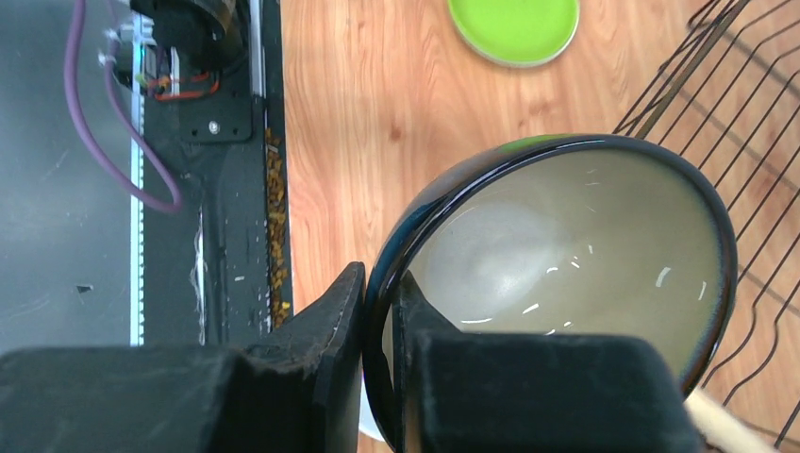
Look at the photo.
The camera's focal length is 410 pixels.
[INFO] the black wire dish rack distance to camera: 0.476 m
